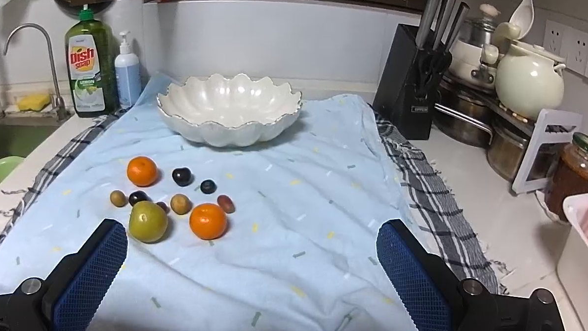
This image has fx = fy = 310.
| breadth of the orange at 208,223 | 0.04m |
| the green dish soap bottle distance to camera | 0.61m |
